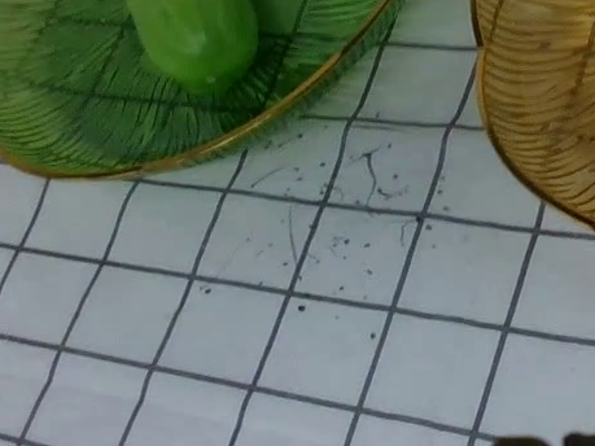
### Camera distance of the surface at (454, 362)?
About 0.424 m.

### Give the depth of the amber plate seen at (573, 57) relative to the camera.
About 0.453 m.

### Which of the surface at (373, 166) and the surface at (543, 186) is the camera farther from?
The surface at (373, 166).

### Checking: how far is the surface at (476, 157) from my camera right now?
About 0.460 m.

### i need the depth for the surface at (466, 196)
About 0.453 m.

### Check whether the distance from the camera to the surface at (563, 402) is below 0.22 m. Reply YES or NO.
NO.

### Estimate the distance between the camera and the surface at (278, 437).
About 0.447 m.

